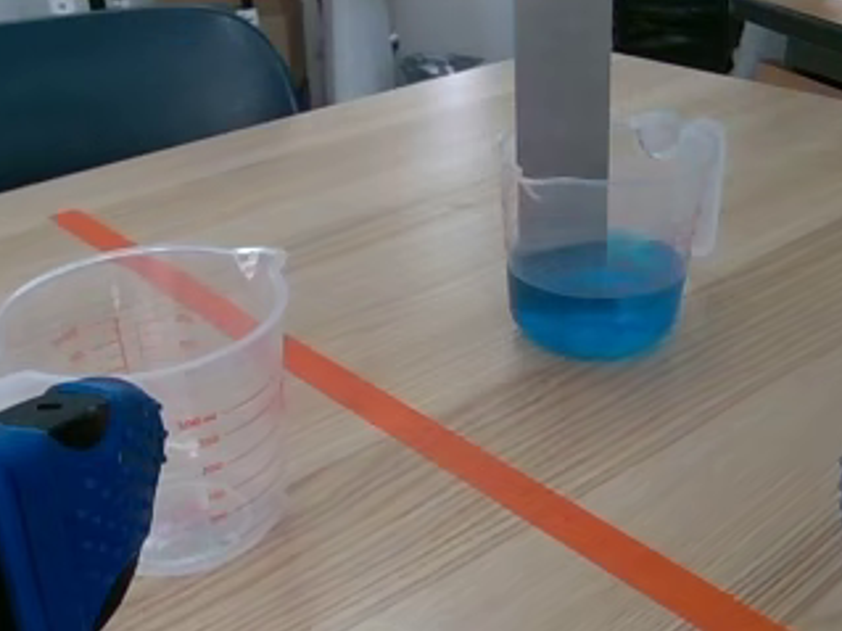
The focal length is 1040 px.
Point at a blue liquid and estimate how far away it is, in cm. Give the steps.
Position in the image: (603, 299)
Endpoints: (510, 295), (682, 295)
Apparent size = 682 - 510 = 172 px
Physical size ≈ 7.4 cm
Distance from the camera = focal length * physical size / apparent size = 1040 * 7.4 / 172 = 44.7 cm
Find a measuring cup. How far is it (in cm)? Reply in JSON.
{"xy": [175, 320], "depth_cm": 36.3}
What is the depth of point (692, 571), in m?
0.343
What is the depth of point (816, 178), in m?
0.652
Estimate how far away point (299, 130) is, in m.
0.765
